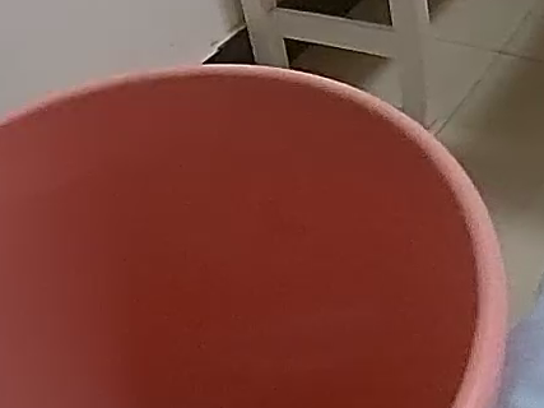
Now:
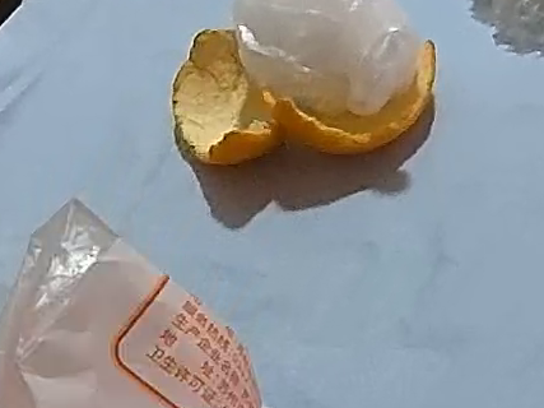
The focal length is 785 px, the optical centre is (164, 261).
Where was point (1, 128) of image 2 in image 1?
out of view
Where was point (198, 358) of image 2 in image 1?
out of view
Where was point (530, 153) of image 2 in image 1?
out of view
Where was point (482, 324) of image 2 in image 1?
out of view
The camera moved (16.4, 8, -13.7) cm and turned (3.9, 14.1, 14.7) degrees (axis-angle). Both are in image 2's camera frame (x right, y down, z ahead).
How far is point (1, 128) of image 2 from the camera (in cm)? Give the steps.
Same point in image 1: out of view, so can't triangulate
Depth ≈ 32.8 cm
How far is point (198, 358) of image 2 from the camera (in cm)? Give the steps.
Same point in image 1: out of view, so can't triangulate
Depth ≈ 12.7 cm
